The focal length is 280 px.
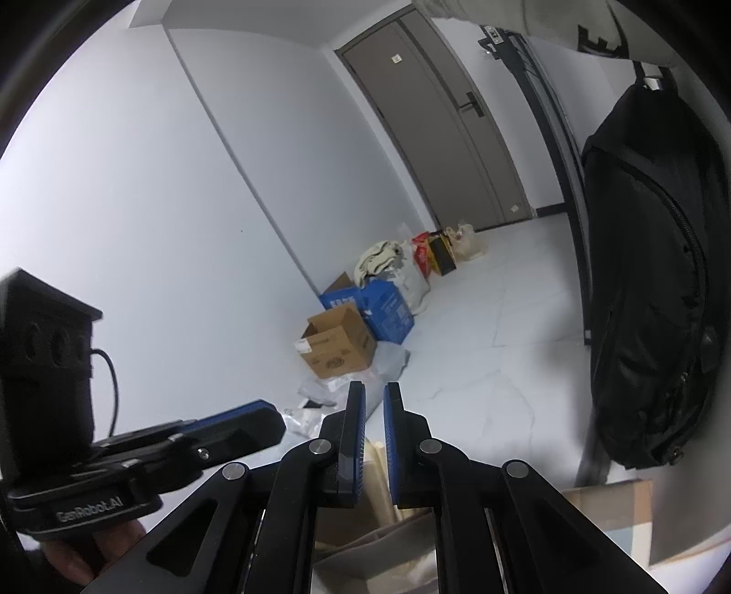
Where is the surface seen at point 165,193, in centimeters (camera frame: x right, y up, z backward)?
(-80.2, 48.1, -78.5)

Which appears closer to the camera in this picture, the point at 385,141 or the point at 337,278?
the point at 337,278

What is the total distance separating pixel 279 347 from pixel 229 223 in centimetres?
57.4

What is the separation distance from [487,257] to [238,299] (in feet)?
4.813

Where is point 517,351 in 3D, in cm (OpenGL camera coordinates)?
(53.7, -12.6, -94.3)

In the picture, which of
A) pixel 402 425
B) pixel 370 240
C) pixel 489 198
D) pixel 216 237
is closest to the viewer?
pixel 402 425

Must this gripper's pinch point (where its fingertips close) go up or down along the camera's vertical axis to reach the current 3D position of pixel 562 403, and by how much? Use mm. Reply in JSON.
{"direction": "down", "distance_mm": 217}

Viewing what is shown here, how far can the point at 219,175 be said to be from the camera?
38.49 inches

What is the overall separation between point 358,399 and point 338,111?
2210mm

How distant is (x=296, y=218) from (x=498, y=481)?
1.415 meters

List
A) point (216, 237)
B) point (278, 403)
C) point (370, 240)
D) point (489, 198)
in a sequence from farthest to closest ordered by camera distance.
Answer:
point (489, 198), point (370, 240), point (278, 403), point (216, 237)

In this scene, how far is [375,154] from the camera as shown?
192.8 centimetres

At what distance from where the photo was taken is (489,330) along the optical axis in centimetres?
112.8

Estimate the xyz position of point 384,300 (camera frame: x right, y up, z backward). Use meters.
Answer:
(0.048, 0.077, -1.293)

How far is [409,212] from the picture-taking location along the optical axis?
2181 mm

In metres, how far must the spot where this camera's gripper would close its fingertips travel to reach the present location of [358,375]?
0.995

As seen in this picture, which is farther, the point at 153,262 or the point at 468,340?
the point at 468,340

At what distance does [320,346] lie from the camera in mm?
1095

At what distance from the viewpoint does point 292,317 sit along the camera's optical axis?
121.5cm

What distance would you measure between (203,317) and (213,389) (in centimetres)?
27.0

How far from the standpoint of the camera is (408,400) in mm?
1032

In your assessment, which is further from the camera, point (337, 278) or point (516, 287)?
point (337, 278)

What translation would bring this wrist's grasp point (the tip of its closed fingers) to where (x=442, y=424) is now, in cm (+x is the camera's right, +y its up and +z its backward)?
(22.5, -31.5, -72.8)

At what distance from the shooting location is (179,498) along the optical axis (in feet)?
2.221

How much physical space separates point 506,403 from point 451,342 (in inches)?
17.25

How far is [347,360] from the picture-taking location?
3.621ft

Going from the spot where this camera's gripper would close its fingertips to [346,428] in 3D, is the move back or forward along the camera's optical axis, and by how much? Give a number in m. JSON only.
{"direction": "back", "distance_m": 0.040}
